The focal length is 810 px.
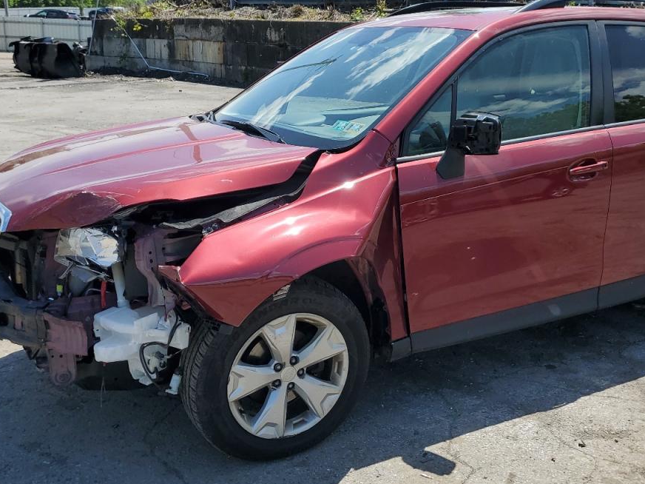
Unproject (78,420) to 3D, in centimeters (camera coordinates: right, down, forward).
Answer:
(-114, 84, 390)

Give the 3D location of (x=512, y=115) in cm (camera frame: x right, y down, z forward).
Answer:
(93, -62, 392)

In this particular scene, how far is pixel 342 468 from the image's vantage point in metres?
3.43

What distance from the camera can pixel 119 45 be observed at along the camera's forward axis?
2378cm

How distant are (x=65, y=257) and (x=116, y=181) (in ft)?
1.27

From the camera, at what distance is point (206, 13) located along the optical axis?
22824mm

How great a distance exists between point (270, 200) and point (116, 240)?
63 cm

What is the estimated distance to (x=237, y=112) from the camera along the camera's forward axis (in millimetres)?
4535

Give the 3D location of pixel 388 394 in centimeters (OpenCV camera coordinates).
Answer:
(33, 77, 407)

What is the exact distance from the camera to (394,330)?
364cm

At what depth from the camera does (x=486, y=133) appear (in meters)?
3.44

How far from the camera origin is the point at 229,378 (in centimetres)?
327

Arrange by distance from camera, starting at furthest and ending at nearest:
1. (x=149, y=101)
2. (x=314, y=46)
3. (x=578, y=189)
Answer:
1. (x=149, y=101)
2. (x=314, y=46)
3. (x=578, y=189)

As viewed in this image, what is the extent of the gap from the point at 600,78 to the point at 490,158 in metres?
0.92

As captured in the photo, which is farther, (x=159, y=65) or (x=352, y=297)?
(x=159, y=65)

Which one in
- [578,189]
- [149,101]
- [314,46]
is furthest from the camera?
[149,101]

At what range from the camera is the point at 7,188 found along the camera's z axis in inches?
142

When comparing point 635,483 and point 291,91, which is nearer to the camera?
point 635,483

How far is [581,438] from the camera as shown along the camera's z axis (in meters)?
3.62

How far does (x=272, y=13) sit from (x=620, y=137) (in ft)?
56.8

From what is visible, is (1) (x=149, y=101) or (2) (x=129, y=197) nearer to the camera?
(2) (x=129, y=197)

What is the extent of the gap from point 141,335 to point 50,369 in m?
0.46

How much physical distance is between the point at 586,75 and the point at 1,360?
11.4 feet
